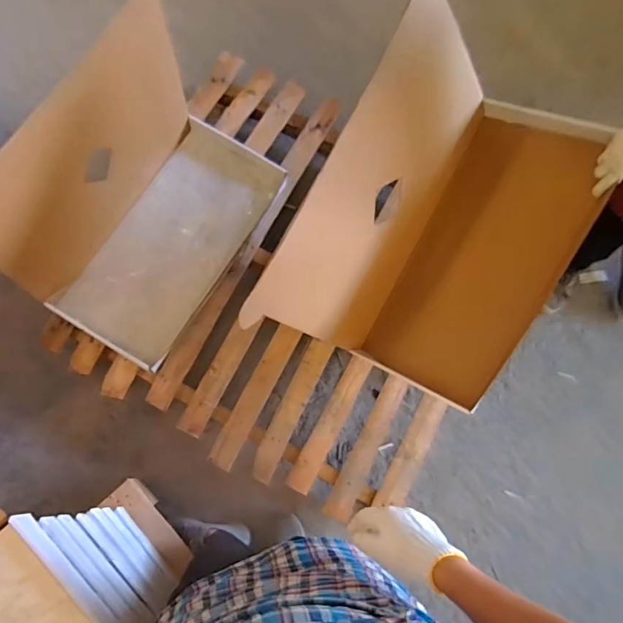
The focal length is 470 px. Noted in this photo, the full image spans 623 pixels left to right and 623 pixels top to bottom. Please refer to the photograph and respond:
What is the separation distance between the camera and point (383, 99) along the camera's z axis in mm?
916

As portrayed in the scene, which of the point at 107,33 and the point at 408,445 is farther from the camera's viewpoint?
the point at 408,445

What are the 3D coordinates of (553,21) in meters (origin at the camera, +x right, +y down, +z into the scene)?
(0.789, -0.941, 1.778)

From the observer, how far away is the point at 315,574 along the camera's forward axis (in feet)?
1.75

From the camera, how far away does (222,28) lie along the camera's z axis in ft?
6.36

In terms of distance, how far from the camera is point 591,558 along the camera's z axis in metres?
1.24

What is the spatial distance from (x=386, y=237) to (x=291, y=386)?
41.6cm

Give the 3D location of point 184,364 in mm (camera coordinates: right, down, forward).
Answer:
(-326, 136, 1173)

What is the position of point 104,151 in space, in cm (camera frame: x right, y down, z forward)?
(-47.2, -35.7, 109.6)

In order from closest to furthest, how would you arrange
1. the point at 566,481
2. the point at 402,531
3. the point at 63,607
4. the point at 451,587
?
1. the point at 451,587
2. the point at 402,531
3. the point at 63,607
4. the point at 566,481

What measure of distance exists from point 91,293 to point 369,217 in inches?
27.48

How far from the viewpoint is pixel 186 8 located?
1968 mm

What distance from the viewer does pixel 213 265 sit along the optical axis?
4.065 feet

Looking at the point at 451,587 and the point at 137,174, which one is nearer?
the point at 451,587

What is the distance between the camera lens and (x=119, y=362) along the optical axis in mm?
1137

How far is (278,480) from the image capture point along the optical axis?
1163 millimetres

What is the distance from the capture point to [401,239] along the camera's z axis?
114.0 cm

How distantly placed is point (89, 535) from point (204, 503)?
34.6 cm

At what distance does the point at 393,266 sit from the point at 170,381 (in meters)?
0.61

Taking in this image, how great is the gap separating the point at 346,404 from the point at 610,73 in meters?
1.40

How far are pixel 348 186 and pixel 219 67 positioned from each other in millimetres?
793

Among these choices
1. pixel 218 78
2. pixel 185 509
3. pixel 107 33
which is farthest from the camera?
pixel 218 78

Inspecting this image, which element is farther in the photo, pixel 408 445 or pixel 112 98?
pixel 408 445
